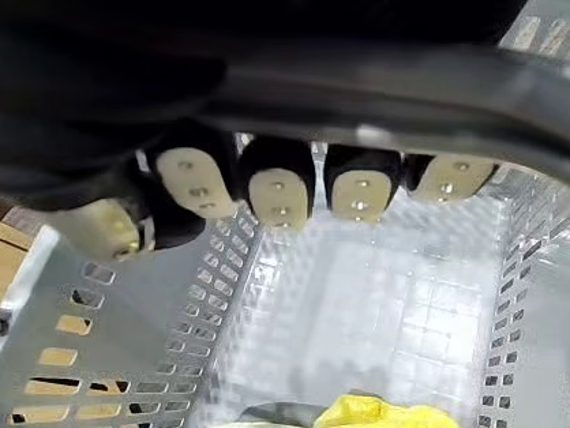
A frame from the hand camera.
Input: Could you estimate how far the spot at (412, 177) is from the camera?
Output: 88 mm.
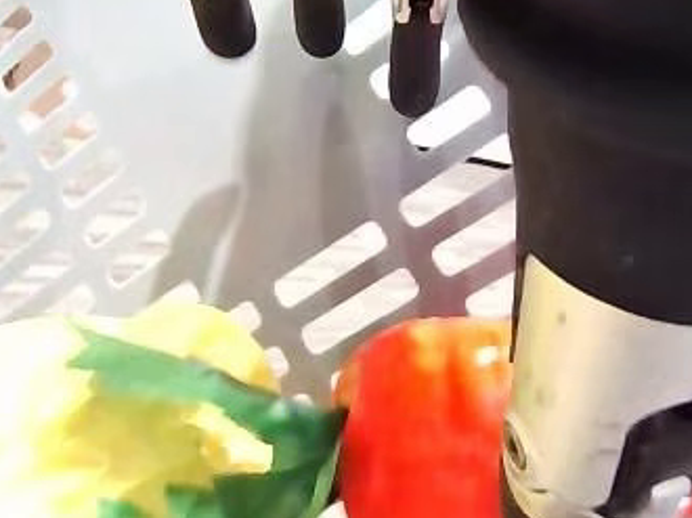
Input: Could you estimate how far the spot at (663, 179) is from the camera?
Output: 60 mm.
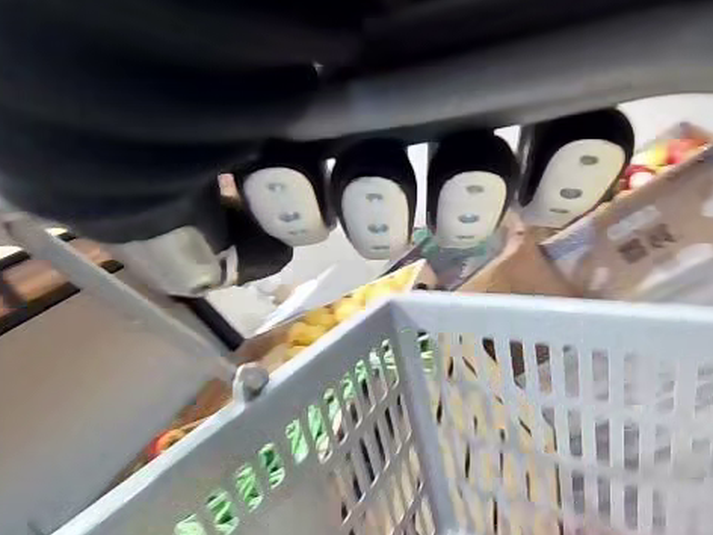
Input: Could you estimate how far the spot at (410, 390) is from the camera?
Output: 297 mm.
